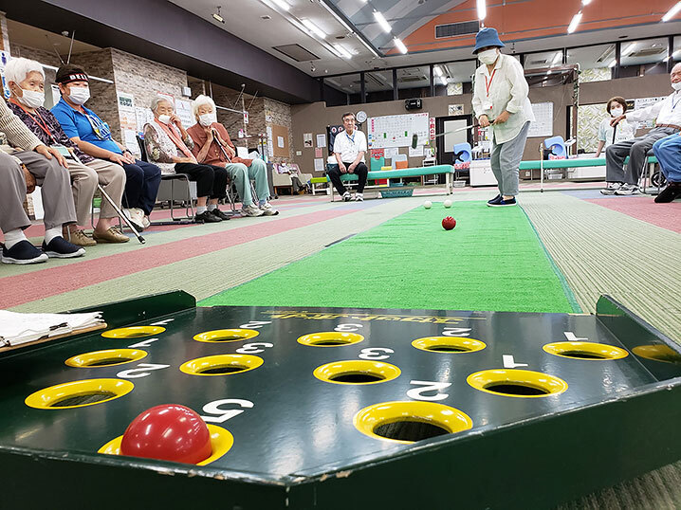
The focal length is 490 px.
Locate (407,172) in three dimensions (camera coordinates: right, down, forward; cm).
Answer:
(105, -131, 767)

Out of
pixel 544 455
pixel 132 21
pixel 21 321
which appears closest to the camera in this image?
pixel 544 455

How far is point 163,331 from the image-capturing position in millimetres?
1007

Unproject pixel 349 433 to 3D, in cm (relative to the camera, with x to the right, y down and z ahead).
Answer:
(1, 19, 51)

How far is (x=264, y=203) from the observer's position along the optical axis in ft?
18.8

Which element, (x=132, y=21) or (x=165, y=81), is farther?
(x=165, y=81)

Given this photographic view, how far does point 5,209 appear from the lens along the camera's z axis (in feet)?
8.38

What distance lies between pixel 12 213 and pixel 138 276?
1.03 metres

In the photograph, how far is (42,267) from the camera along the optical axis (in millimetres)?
2506

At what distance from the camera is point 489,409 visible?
557 mm

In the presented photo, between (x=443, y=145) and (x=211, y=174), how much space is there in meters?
12.8

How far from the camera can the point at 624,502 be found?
0.50 m

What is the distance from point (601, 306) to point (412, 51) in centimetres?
1333

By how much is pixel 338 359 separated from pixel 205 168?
4.38 m

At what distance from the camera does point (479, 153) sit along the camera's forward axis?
37.0 feet

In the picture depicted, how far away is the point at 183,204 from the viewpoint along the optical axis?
32.6ft

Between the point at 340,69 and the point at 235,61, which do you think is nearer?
the point at 235,61

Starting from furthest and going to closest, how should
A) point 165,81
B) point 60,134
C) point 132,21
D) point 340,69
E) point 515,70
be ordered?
point 340,69, point 165,81, point 132,21, point 515,70, point 60,134

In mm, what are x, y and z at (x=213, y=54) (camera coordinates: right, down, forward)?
(-2650, -4198, 10195)

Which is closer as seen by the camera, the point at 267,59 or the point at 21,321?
the point at 21,321

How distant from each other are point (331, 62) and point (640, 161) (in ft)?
33.6

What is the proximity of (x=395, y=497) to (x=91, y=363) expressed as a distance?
669mm

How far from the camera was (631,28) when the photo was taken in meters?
11.8
